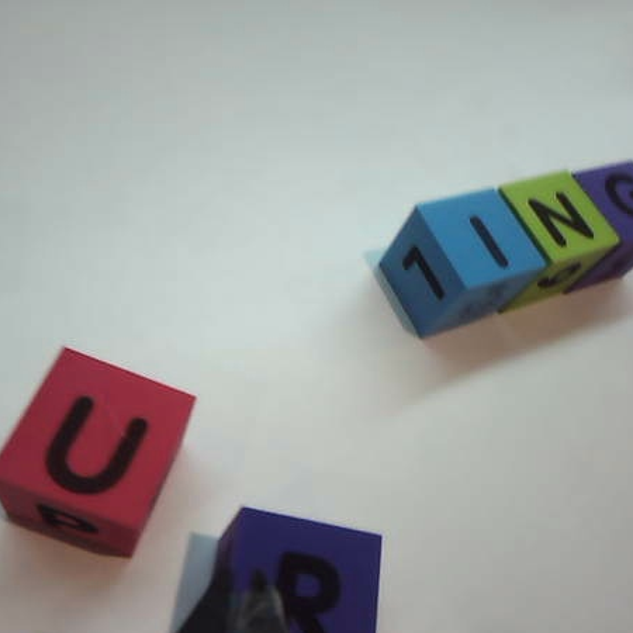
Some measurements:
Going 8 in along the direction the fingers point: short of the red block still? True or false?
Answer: false
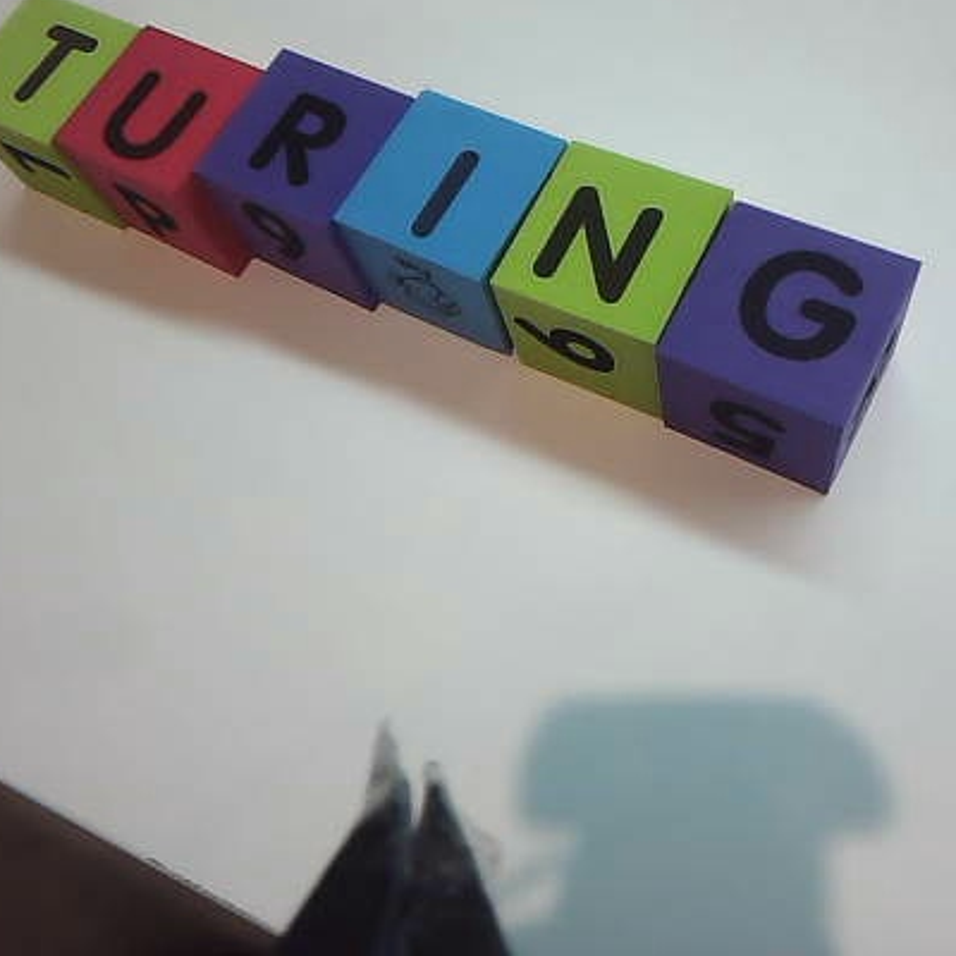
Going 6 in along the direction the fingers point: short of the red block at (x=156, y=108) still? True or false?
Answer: true
